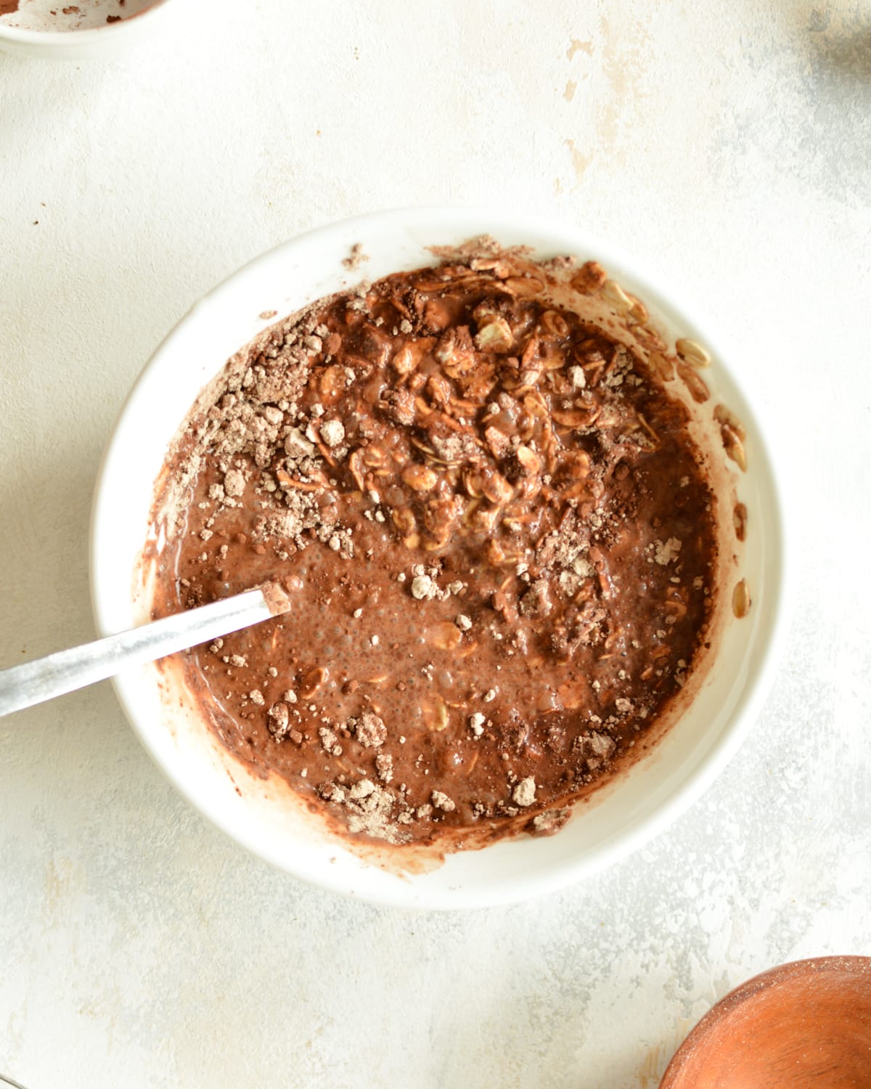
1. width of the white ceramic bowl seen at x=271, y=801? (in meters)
0.160 metres
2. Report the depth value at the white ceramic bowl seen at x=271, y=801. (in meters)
0.331 metres
